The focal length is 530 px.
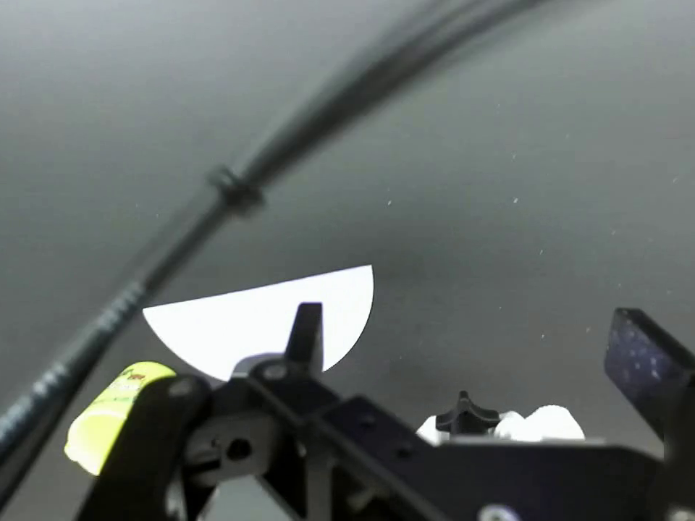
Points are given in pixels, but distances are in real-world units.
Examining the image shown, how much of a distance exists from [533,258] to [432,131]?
6.46 inches

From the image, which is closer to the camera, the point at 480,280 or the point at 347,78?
the point at 347,78

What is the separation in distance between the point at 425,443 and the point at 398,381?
1.717 feet

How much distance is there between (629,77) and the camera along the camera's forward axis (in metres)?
0.46

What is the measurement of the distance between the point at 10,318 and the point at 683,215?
72.5 cm

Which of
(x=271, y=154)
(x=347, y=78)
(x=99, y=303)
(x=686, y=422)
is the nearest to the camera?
(x=686, y=422)

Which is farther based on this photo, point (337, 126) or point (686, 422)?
point (337, 126)

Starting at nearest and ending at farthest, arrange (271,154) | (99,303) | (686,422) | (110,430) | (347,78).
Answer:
1. (686,422)
2. (347,78)
3. (271,154)
4. (110,430)
5. (99,303)

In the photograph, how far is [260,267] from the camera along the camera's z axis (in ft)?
1.85

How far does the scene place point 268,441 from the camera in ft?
0.38

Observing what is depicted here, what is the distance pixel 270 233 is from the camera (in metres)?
0.55

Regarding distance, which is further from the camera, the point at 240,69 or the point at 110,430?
the point at 110,430

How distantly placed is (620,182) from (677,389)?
0.42m

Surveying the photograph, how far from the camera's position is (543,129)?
1.589 ft

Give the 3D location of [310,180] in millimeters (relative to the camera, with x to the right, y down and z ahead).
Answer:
(-36, -79, 525)

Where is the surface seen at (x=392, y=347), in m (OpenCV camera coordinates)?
(0.049, 0.096, 0.581)

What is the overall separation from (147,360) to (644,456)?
23.83 inches

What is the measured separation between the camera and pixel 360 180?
520 mm

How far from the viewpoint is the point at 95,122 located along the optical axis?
0.53m

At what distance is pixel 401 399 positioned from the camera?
0.60 meters

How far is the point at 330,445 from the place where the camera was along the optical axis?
90 millimetres

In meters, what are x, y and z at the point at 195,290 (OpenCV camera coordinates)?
(-0.165, 0.033, 0.583)

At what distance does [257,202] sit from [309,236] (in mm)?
62
